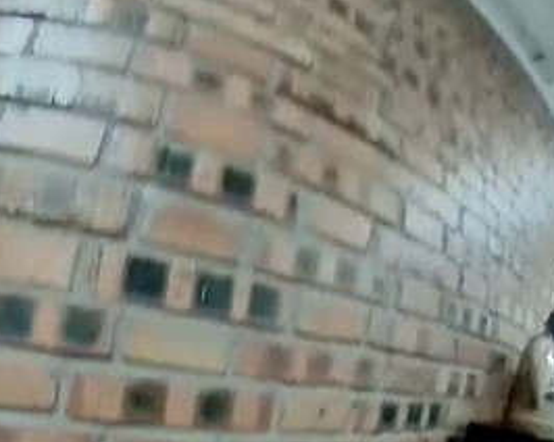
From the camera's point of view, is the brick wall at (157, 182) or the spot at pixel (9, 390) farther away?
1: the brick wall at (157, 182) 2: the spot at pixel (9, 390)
1: the brick wall at (157, 182)
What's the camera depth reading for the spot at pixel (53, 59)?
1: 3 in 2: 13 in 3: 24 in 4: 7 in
2: 13 in
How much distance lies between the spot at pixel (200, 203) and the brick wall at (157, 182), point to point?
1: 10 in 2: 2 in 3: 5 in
2: 2 in
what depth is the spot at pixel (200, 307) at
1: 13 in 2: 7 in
1: 13 in
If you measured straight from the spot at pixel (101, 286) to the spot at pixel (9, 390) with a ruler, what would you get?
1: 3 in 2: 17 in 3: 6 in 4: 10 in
3: 6 in
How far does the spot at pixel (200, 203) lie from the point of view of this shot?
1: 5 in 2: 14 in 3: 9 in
2: 14 in
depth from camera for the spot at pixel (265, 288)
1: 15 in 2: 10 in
1: 15 in
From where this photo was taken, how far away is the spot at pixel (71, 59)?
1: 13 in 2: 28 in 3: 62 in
1: 13 in
